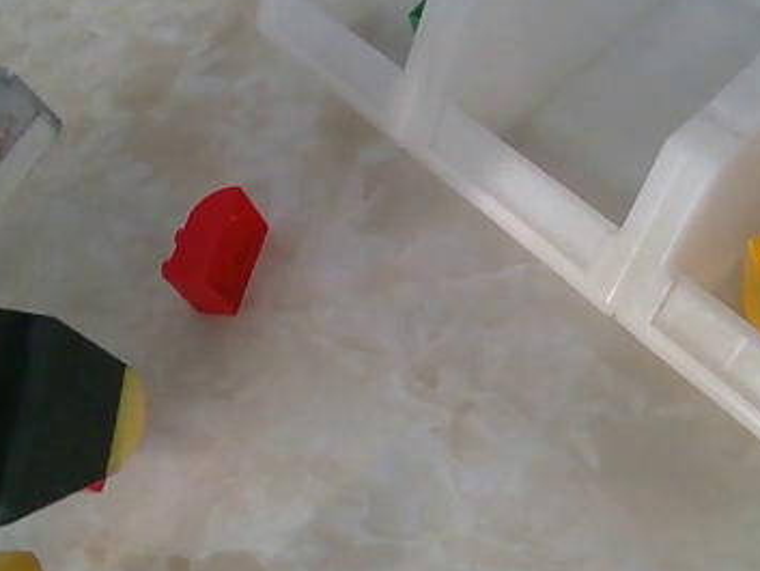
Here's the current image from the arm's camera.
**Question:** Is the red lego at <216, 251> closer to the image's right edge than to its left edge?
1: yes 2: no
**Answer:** 2

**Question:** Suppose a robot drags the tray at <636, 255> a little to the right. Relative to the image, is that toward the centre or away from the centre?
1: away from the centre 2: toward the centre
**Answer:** 1

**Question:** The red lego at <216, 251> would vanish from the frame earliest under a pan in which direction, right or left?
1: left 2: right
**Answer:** 2

